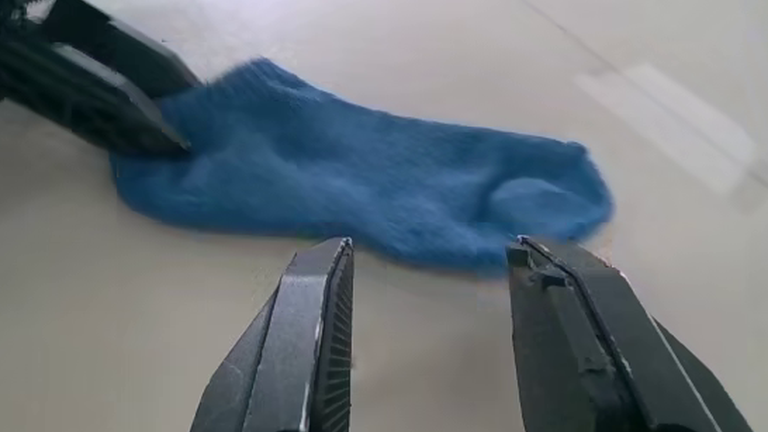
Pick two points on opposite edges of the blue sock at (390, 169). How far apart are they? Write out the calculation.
Real span ≈ 16.0 cm
Endpoints: (187, 136), (611, 206)
Span in the image = sqrt((611 - 187)^2 + (206 - 136)^2) = 430 px
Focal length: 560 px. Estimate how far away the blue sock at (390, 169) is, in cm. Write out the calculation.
Distance from the camera = focal length * real span / span in the image = 560 * 16.0 / 430 = 20.8 cm
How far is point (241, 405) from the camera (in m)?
0.06
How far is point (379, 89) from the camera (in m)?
0.25
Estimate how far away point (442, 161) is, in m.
0.21
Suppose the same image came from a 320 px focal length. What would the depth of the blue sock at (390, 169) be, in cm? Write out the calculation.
Distance from the camera = focal length * real span / span in the image = 320 * 16.0 / 430 = 11.9 cm
